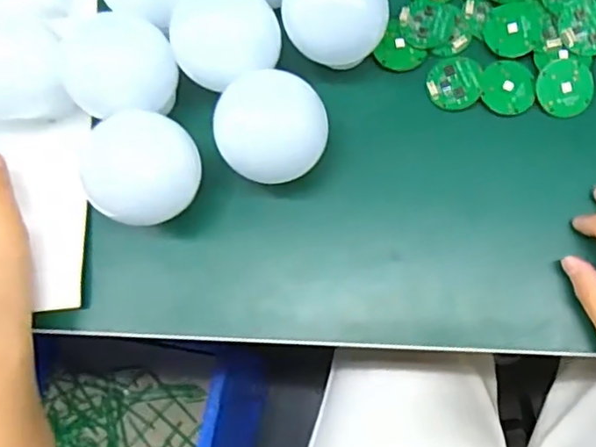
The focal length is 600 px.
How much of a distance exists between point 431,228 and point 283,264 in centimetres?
8.9

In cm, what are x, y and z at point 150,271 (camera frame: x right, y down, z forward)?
(-8.3, 2.8, 37.2)

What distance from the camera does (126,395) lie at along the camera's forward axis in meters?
1.086

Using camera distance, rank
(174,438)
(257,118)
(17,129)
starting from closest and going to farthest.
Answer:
(257,118) → (17,129) → (174,438)

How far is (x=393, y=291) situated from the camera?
344mm

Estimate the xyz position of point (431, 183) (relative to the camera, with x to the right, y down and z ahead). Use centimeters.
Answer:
(8.1, -2.5, 35.4)

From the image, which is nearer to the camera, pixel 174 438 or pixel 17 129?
pixel 17 129

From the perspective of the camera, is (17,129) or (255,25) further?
(17,129)

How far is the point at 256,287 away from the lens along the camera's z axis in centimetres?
36.1

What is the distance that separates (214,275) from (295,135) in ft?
0.319

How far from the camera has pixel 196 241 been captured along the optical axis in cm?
37.3

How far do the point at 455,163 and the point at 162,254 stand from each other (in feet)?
0.600

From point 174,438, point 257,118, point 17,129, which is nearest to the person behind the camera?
point 257,118

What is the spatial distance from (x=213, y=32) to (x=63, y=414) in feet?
2.949

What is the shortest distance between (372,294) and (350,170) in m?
0.076

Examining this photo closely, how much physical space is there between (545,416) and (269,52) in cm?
41.2

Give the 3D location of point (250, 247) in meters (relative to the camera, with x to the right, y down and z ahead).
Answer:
(-0.026, 0.013, 0.367)

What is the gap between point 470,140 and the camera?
0.355 meters

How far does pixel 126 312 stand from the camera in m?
0.368

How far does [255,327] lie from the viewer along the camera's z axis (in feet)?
1.165

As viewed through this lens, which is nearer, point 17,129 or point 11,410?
point 11,410

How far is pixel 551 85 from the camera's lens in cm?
34.5

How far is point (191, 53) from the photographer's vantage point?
0.352m
